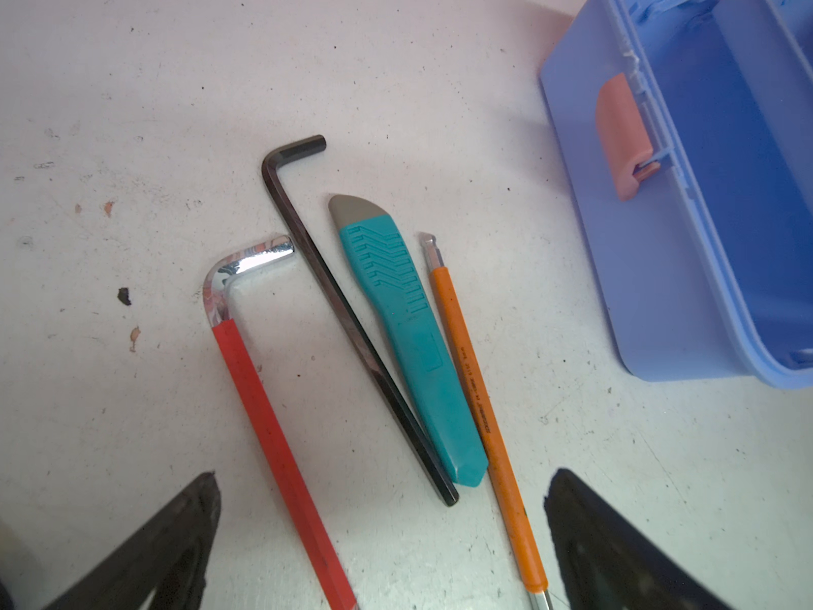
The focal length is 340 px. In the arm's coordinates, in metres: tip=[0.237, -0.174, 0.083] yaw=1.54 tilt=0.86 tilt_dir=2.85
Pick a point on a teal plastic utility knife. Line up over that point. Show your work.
Teal plastic utility knife: at (407, 338)
Going straight down, the gripper lands at: (331, 471)
Offset right in the image ≈ 0.034 m
Offset up in the image ≈ 0.058 m
Image right, in the arm's axes = (cos(yaw), sin(yaw)) = (cos(1.54), sin(1.54)) = (0.031, 1.000)
Image up, in the arm's axes = (-sin(yaw), cos(yaw)) = (-1.000, 0.031)
Move = offset right · image right + offset up · image up = 0.034 · (0.031, 1.000) + 0.058 · (-1.000, 0.031) = (-0.057, 0.036) m
New position = tip + move = (0.237, -0.174) + (-0.057, 0.036) = (0.180, -0.138) m
Length of the move = √((-0.057)² + 0.036²) = 0.067 m
Lined up already (within 0.02 m)? 0.067 ≥ 0.02, so no
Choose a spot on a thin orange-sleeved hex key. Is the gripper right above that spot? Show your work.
Thin orange-sleeved hex key: at (475, 395)
Going straight down, the gripper lands at: (331, 471)
Offset right in the image ≈ 0.073 m
Offset up in the image ≈ 0.033 m
Image right, in the arm's axes = (cos(yaw), sin(yaw)) = (cos(1.54), sin(1.54)) = (0.031, 1.000)
Image up, in the arm's axes = (-sin(yaw), cos(yaw)) = (-1.000, 0.031)
Move = offset right · image right + offset up · image up = 0.073 · (0.031, 1.000) + 0.033 · (-1.000, 0.031) = (-0.031, 0.074) m
New position = tip + move = (0.237, -0.174) + (-0.031, 0.074) = (0.206, -0.100) m
Length of the move = √((-0.031)² + 0.074²) = 0.080 m
Lined up (within 0.02 m)? 0.080 ≥ 0.02, so no
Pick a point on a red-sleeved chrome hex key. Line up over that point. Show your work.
Red-sleeved chrome hex key: at (270, 422)
Going straight down, the gripper lands at: (331, 471)
Offset right in the image ≈ -0.030 m
Offset up in the image ≈ 0.020 m
Image right, in the arm's axes = (cos(yaw), sin(yaw)) = (cos(1.54), sin(1.54)) = (0.031, 1.000)
Image up, in the arm's axes = (-sin(yaw), cos(yaw)) = (-1.000, 0.031)
Move = offset right · image right + offset up · image up = -0.030 · (0.031, 1.000) + 0.020 · (-1.000, 0.031) = (-0.021, -0.029) m
New position = tip + move = (0.237, -0.174) + (-0.021, -0.029) = (0.216, -0.203) m
Length of the move = √((-0.021)² + (-0.029)²) = 0.036 m
Lined up already (within 0.02 m)? 0.036 ≥ 0.02, so no
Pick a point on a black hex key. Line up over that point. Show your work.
Black hex key: at (343, 314)
Going straight down, the gripper lands at: (331, 471)
Offset right in the image ≈ 0.002 m
Offset up in the image ≈ 0.070 m
Image right, in the arm's axes = (cos(yaw), sin(yaw)) = (cos(1.54), sin(1.54)) = (0.031, 1.000)
Image up, in the arm's axes = (-sin(yaw), cos(yaw)) = (-1.000, 0.031)
Move = offset right · image right + offset up · image up = 0.002 · (0.031, 1.000) + 0.070 · (-1.000, 0.031) = (-0.070, 0.004) m
New position = tip + move = (0.237, -0.174) + (-0.070, 0.004) = (0.167, -0.170) m
Length of the move = √((-0.070)² + 0.004²) = 0.070 m
Lined up already (within 0.02 m)? 0.070 ≥ 0.02, so no
